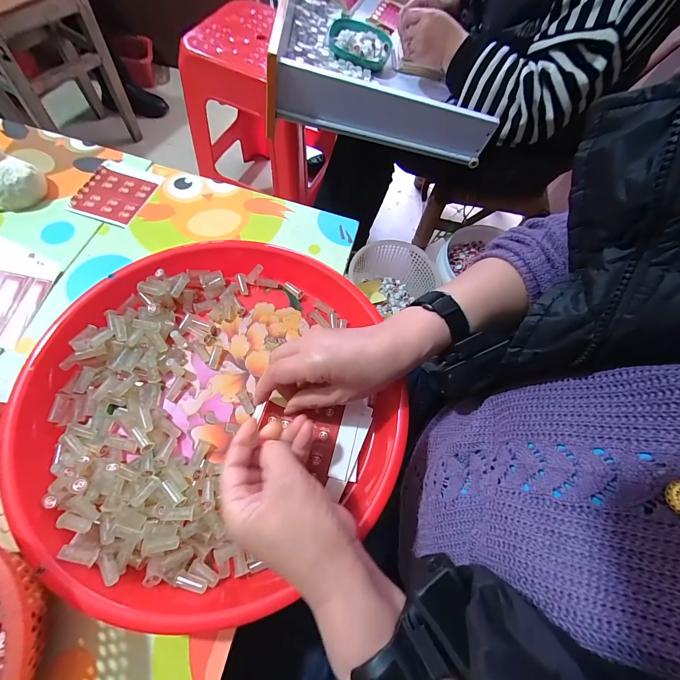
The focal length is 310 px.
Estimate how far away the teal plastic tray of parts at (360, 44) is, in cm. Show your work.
Opposite edges: (328, 30), (390, 55)
Actual size ≈ 14.1 cm
Size in pixels = sqrt((390 - 328)^2 + (55 - 30)^2) = 67 px
Distance from the camera = focal length * actual size / size in pixels = 310 * 14.1 / 67 = 65.2 cm
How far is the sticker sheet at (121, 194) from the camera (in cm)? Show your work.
Opposite edges: (69, 205), (163, 178)
Actual size ≈ 12.8 cm
Size in pixels = sqrt((163 - 69)^2 + (205 - 178)^2) = 98 px
Distance from the camera = focal length * actual size / size in pixels = 310 * 12.8 / 98 = 40.5 cm
